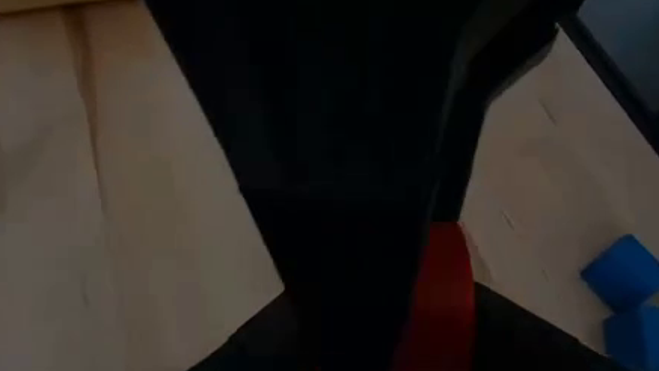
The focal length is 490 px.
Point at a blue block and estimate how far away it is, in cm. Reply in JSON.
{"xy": [625, 275], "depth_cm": 24.8}
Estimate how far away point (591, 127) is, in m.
0.319
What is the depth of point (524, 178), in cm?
29.3
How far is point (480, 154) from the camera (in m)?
0.298
